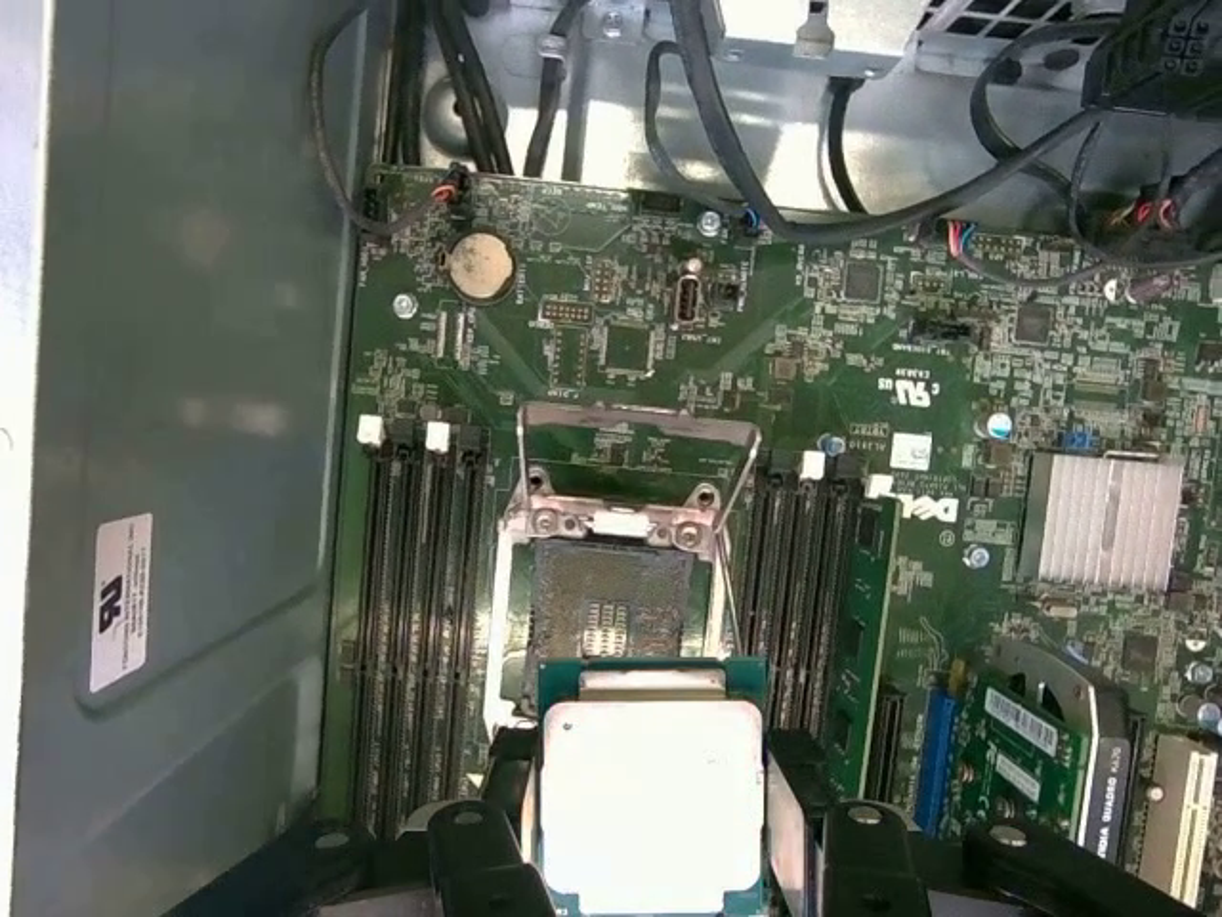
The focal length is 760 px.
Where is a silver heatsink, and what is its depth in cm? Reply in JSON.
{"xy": [1100, 514], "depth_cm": 24.3}
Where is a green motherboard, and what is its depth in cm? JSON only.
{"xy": [527, 297], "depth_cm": 24.5}
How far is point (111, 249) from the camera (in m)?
0.120
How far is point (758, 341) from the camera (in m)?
0.248
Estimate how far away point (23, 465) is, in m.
0.098
